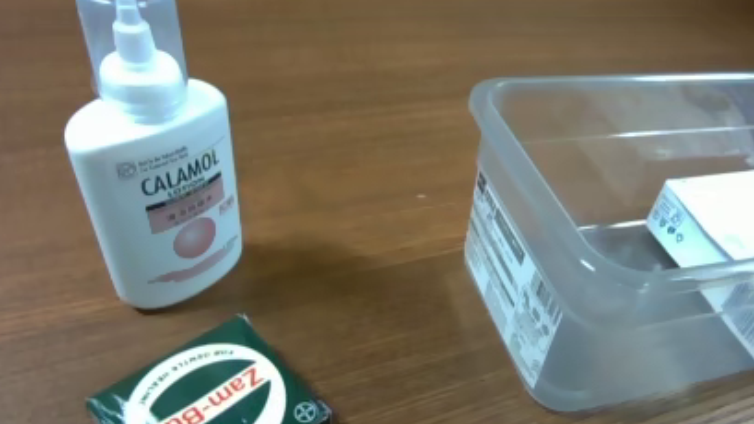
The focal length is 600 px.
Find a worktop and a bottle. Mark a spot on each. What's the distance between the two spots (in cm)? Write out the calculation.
Worktop: at (388, 50), depth ≈ 49.0 cm
Bottle: at (150, 159), depth ≈ 21.9 cm
Gap across the image ≈ 15.1 cm
Depth gap = 49.0 - 21.9 = 27.1 cm
Total distance = √(gap across the image² + depth gap²) = √(15.1² + 27.1²) = 31.0 cm
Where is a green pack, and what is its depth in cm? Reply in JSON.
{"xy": [212, 423], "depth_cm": 21.1}
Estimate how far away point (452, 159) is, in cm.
39.5
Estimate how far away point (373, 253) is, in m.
0.321
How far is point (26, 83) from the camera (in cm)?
38.1
